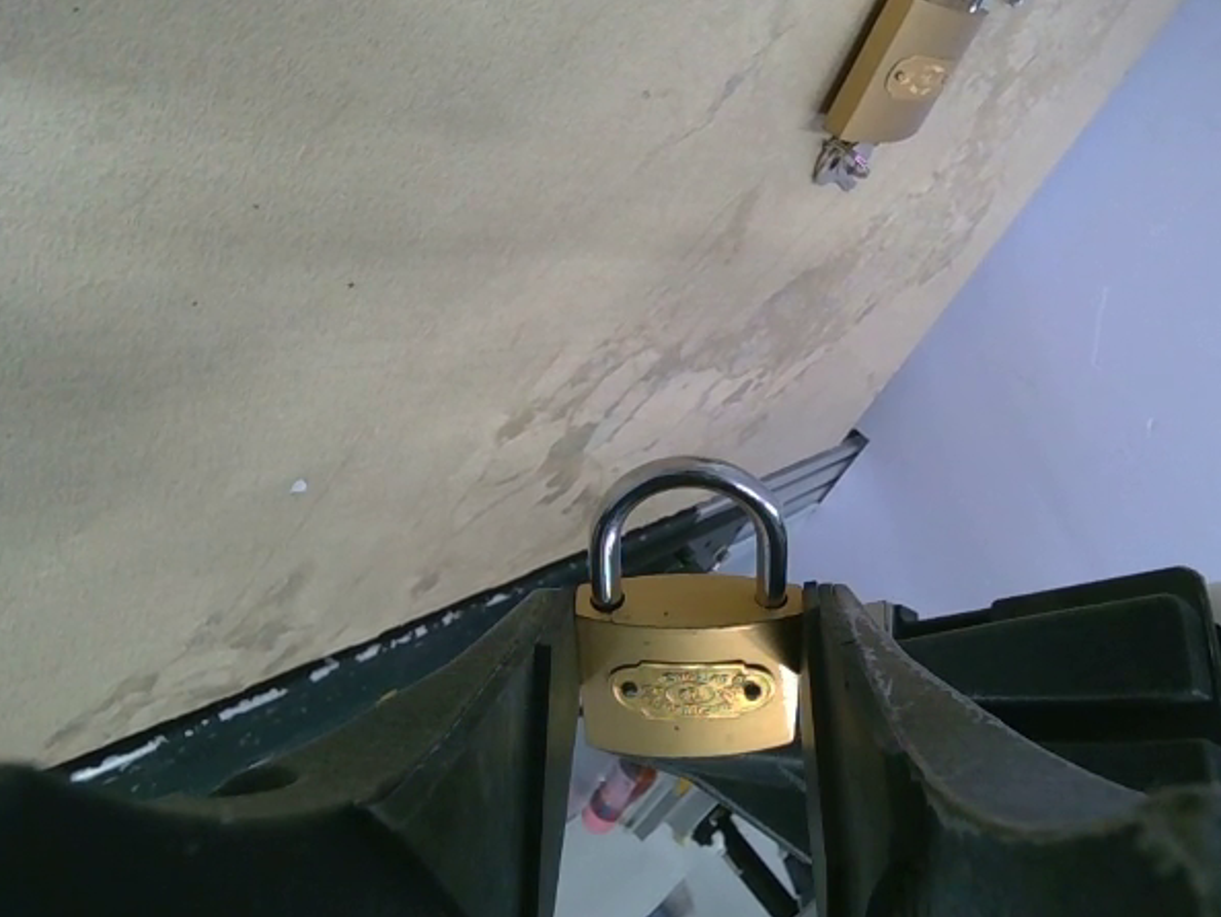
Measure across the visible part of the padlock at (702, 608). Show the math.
True size ≈ 3.3 cm
Edge pixels: (576, 608), (802, 608)
Apparent size = 802 - 576 = 226 px
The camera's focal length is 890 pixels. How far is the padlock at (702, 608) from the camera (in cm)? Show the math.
Depth = focal length · true size / apparent size = 890 · 3.3 / 226 = 13.0 cm
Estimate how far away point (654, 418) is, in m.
0.392
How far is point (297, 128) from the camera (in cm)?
16.1
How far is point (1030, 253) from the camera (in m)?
0.671
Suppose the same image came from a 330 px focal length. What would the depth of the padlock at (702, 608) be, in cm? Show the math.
Depth = focal length · true size / apparent size = 330 · 3.3 / 226 = 4.8 cm
